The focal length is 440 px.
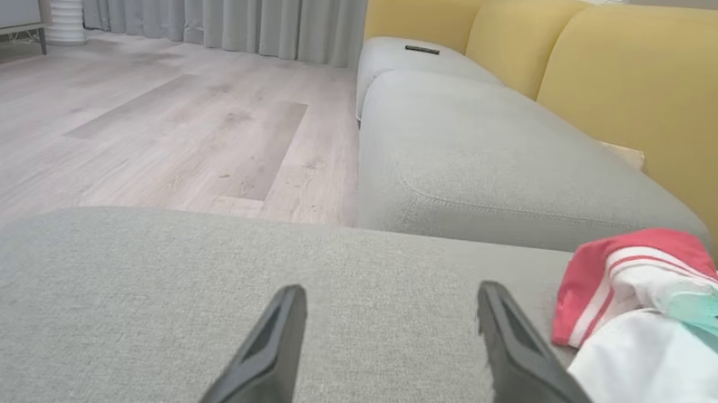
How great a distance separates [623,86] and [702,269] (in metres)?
1.041

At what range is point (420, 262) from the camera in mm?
389

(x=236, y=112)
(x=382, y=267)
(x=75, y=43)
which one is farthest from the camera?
(x=75, y=43)

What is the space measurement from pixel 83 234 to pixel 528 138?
774 mm

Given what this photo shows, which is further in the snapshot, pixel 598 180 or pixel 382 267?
pixel 598 180

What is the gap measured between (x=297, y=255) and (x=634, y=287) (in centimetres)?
24.9

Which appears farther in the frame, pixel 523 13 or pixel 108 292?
pixel 523 13

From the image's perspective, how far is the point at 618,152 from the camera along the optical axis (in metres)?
1.035

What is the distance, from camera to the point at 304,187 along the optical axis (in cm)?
143.7

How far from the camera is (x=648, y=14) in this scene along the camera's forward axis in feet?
3.729

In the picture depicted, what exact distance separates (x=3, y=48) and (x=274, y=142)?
1.901 m

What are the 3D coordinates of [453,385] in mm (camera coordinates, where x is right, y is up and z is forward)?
(56, -108, 247)

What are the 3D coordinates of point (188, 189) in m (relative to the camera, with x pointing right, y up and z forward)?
(-0.482, 0.030, 1.301)

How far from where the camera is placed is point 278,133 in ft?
6.194

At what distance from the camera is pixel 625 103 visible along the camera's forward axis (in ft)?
3.540

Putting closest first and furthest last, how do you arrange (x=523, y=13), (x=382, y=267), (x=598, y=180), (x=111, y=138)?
(x=382, y=267), (x=598, y=180), (x=111, y=138), (x=523, y=13)

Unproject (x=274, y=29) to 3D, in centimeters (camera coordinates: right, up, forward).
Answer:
(-63.5, 129.4, 358.7)

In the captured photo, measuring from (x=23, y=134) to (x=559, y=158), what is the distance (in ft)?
5.365

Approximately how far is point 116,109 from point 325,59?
206.9 cm

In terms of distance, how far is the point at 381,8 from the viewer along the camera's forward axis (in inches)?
108.48

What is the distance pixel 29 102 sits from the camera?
71.47 inches

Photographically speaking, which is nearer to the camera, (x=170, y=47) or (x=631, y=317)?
(x=631, y=317)

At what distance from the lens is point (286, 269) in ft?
1.147
